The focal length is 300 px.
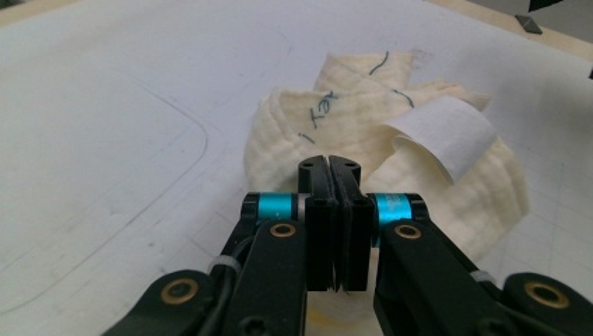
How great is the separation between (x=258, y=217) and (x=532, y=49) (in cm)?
38.5

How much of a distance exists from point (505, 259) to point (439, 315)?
15.6 centimetres

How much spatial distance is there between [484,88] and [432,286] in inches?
10.82

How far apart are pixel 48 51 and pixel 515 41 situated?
1.492ft

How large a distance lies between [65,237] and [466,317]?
0.590 ft

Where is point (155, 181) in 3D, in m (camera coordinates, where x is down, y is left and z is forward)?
(0.008, 0.083, 0.179)

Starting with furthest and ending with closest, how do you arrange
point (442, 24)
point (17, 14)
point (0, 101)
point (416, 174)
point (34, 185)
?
point (442, 24)
point (17, 14)
point (0, 101)
point (34, 185)
point (416, 174)

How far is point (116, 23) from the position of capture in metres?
0.277

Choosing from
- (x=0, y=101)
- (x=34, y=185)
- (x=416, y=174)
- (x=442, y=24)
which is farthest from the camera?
(x=442, y=24)

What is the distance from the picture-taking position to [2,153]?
18.1cm

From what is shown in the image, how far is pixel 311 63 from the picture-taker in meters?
0.268

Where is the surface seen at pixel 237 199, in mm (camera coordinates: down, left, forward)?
(18, 35, 177)

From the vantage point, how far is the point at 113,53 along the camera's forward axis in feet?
0.817

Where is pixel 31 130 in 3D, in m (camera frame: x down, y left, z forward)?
(-0.024, 0.170, 0.193)

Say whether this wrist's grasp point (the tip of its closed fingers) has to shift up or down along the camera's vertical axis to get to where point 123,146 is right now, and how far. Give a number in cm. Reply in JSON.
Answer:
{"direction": "up", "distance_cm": 2.1}

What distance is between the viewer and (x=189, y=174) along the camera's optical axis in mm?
184

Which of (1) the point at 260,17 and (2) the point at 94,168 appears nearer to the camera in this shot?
(2) the point at 94,168

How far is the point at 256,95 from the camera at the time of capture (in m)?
0.234

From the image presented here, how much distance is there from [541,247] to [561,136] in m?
0.117

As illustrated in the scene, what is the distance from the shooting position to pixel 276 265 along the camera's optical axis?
61mm

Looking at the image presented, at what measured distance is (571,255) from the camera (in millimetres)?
176

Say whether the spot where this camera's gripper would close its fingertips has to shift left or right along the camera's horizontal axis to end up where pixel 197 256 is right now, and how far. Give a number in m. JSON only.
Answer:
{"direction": "left", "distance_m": 0.060}

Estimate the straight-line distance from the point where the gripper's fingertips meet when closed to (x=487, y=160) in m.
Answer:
0.071

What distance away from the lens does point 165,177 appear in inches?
7.14

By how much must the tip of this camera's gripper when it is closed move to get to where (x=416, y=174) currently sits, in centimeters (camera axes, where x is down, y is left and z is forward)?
(-0.5, -3.8, 0.9)

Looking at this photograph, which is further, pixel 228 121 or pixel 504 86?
pixel 504 86

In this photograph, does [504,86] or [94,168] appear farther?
[504,86]
